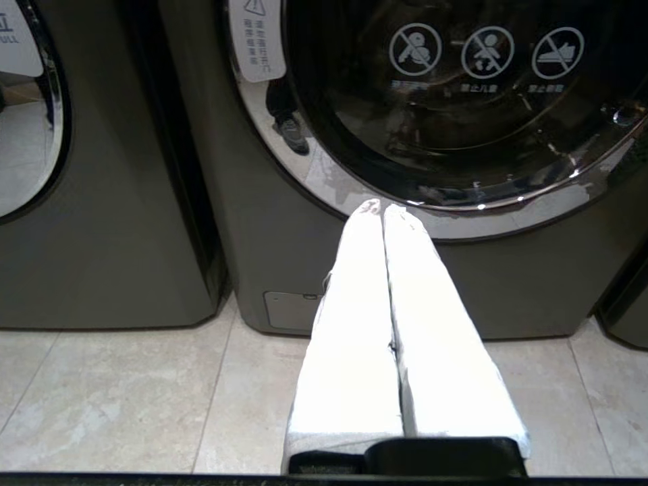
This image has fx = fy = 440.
What's the front-to-back distance from the closed door at x=482, y=102 to pixel x=414, y=187, relative to the camera?
a: 2.1 inches
b: 3.1 inches
=> b
Find the distance between pixel x=570, y=233 and the camera.
a: 41.3 inches
b: 14.7 inches
c: 24.6 inches
d: 69.3 inches
=> c
Quick check: how far is pixel x=570, y=233 from the closed door at x=482, y=102?
a: 22.4 inches
b: 10.4 inches
=> b
Please verify whether the lens is less than 60 inches from pixel x=102, y=465.
a: No
b: Yes
=> b
Range to pixel x=341, y=65?
a: 12.4 inches
b: 28.2 inches
c: 18.7 inches
=> c
closer to camera: pixel x=286, y=208 or pixel x=187, y=97?
a: pixel x=286, y=208
b: pixel x=187, y=97
=> b
